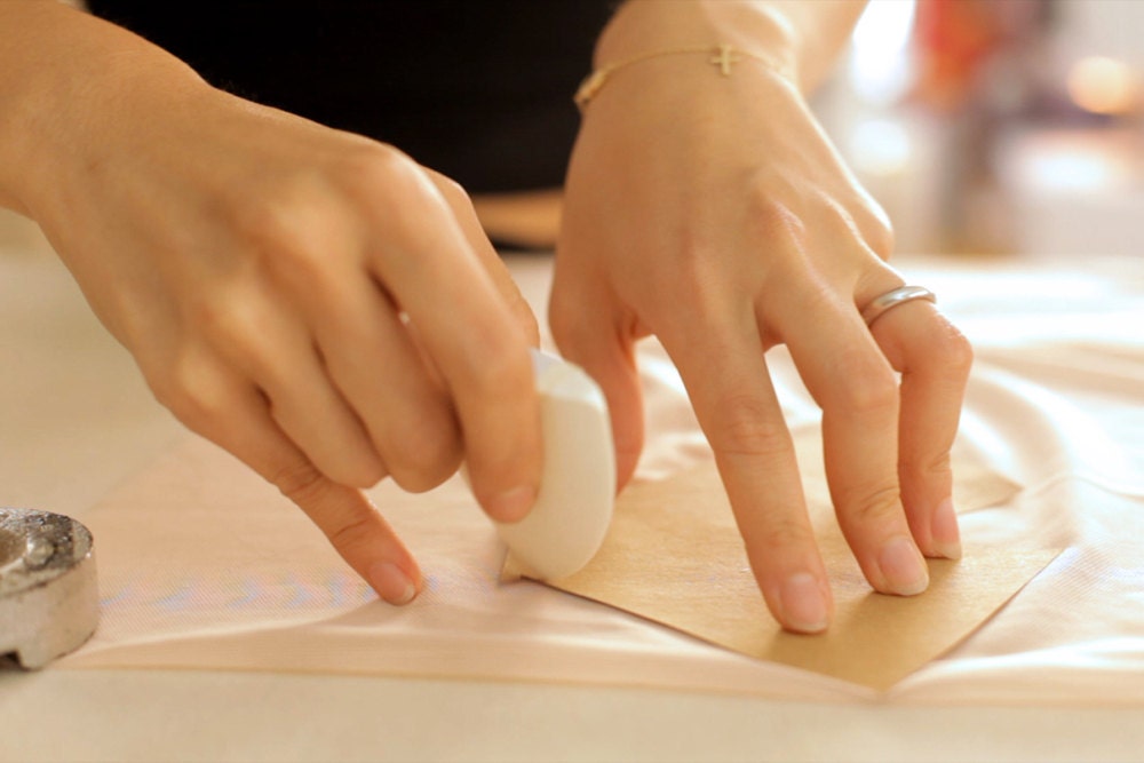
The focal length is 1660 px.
distance from camera to the gold chain bracelet at x=714, y=52? In millimetres, please. Answer: Around 483 mm
Which one is farther, camera-wise: the silver ring at x=895, y=301 or pixel x=565, y=296? Answer: Pixel x=565, y=296
I'd like the distance from the camera to pixel x=120, y=549. In millimetres, please. Answer: Around 435 mm
Depth of pixel x=398, y=650 from the viewer? In millimetres, please. Answer: Around 382 mm
Depth of pixel x=291, y=640 from the viewer? In millimetres, please. Answer: Around 388 mm
